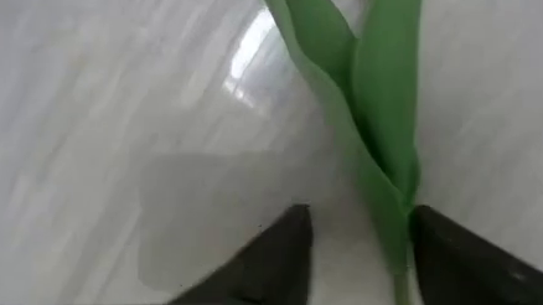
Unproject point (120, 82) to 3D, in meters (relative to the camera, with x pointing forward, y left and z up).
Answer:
(0.108, 0.038, 0.018)

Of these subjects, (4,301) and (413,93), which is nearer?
(413,93)

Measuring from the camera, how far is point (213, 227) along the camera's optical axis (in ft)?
0.362

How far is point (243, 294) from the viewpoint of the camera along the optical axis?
0.062 m

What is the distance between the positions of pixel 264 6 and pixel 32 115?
0.066 m

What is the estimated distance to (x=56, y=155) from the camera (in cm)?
11.3

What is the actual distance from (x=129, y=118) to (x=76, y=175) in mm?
21

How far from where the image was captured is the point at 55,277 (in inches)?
4.63

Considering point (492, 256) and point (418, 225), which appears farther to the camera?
point (418, 225)

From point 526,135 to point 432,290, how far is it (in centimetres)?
4.8

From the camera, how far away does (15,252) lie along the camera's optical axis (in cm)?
11.8

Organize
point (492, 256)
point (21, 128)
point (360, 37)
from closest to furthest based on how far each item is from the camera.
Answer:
point (492, 256), point (360, 37), point (21, 128)

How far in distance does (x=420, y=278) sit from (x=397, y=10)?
0.210ft

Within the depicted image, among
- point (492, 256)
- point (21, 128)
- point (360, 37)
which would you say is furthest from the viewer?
point (21, 128)

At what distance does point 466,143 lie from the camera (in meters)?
0.099

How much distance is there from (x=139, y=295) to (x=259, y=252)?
5.5 centimetres

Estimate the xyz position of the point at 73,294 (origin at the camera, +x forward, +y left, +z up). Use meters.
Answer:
(0.118, 0.054, -0.039)

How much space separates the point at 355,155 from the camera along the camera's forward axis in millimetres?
97

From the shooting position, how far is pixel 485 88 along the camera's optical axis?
97 millimetres

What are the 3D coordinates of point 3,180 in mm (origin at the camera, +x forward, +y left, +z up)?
(115, 70, -7)

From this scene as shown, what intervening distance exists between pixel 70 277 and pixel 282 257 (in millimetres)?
72

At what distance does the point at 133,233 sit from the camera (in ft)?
0.372

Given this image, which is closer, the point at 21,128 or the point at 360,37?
the point at 360,37
